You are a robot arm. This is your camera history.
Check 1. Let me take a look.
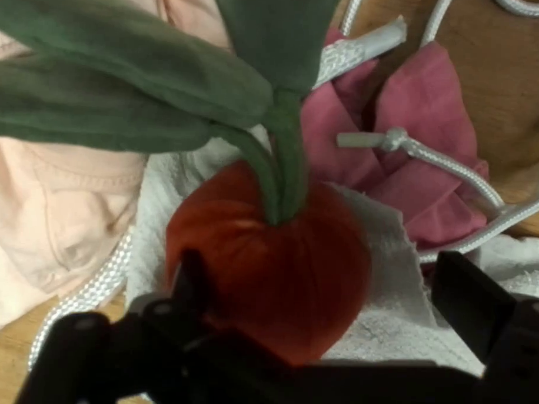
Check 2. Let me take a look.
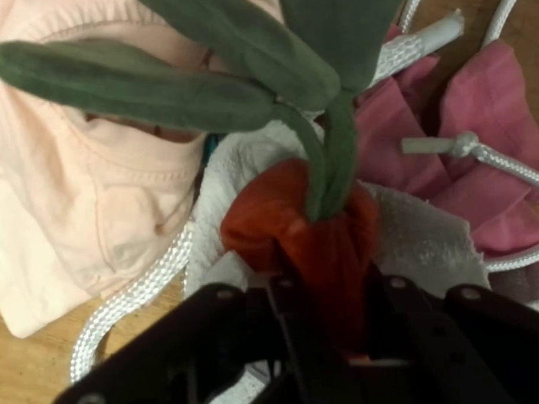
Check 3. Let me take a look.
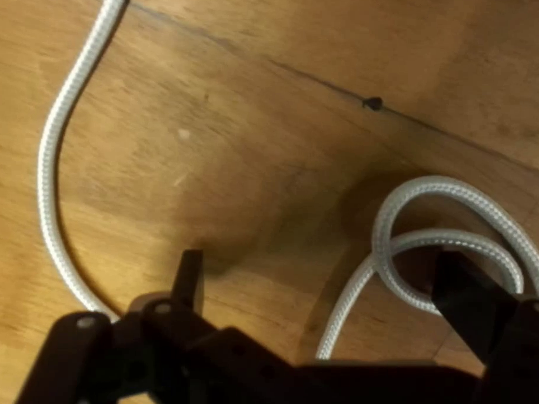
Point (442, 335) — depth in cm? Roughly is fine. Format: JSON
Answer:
{"answer_cm": 18}
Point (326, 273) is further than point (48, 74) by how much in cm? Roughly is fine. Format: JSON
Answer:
{"answer_cm": 2}
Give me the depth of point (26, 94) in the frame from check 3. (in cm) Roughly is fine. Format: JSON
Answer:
{"answer_cm": 15}
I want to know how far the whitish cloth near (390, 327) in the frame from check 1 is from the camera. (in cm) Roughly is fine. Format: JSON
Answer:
{"answer_cm": 20}
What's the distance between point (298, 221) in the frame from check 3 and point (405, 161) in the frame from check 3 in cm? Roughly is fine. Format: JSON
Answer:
{"answer_cm": 4}
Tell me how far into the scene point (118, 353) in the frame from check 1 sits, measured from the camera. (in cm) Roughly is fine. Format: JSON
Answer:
{"answer_cm": 11}
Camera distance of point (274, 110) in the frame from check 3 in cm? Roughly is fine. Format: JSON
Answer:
{"answer_cm": 15}
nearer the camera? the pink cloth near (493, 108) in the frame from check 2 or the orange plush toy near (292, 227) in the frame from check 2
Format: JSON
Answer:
{"answer": "orange plush toy"}
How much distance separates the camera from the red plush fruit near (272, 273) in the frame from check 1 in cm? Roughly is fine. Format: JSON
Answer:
{"answer_cm": 14}
